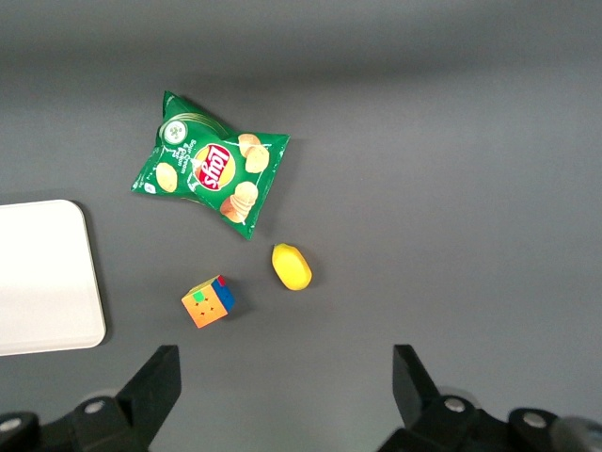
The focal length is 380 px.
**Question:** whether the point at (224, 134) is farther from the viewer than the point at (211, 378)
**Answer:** no

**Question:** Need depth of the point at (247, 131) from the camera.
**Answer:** 56.3 centimetres

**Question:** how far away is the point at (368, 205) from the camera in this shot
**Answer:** 58.2 centimetres

